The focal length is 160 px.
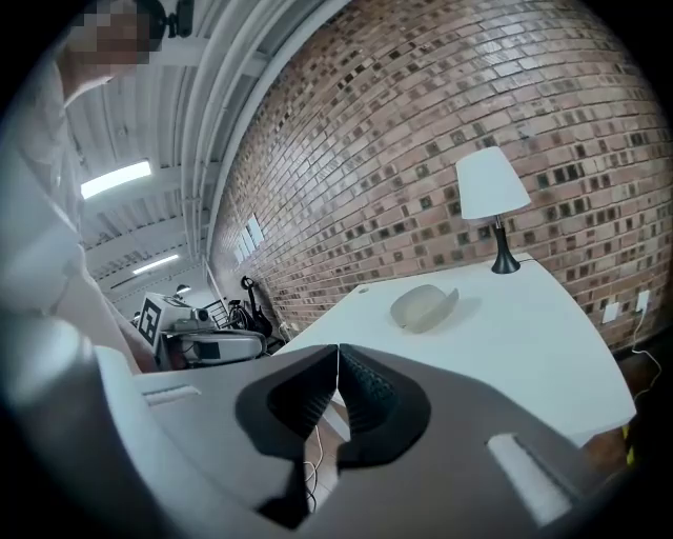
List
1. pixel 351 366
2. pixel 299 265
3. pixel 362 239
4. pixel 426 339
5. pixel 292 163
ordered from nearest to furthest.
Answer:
pixel 351 366 → pixel 426 339 → pixel 362 239 → pixel 292 163 → pixel 299 265

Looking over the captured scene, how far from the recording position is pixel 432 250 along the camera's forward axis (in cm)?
60.8

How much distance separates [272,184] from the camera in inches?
43.65

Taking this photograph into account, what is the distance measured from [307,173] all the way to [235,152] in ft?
4.19

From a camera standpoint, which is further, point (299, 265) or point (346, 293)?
point (299, 265)

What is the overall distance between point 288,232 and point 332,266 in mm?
470

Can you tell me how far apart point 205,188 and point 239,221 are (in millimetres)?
1636

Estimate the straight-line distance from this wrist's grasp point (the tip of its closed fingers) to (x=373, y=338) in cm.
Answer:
34.4

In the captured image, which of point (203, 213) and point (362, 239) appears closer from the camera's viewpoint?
point (362, 239)

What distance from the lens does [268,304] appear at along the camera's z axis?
201.5cm

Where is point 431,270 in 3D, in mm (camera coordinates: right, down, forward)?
(409, 15, 636)

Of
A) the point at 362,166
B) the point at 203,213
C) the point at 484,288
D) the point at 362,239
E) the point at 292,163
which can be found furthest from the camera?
the point at 203,213

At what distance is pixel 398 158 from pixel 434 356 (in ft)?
2.28

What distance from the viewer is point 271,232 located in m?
1.33

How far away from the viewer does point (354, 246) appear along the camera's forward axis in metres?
0.85

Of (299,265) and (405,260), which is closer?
(405,260)

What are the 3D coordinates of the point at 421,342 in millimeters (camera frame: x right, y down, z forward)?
(184, 168, 309)

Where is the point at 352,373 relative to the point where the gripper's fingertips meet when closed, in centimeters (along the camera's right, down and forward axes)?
(1.6, 0.9, -2.4)

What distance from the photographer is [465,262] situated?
536mm

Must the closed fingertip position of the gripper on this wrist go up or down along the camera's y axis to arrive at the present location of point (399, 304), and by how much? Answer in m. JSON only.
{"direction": "down", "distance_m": 0.054}

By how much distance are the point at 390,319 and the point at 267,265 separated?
4.843 ft

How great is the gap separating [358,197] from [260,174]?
99.7 centimetres

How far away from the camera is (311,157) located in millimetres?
810

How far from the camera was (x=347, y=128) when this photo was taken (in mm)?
626

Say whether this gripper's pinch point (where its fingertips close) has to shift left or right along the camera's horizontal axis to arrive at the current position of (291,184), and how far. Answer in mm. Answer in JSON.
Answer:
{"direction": "left", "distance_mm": 306}

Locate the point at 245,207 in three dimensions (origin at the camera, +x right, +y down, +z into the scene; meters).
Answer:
(-1.008, -0.640, 1.529)

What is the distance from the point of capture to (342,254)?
923 millimetres
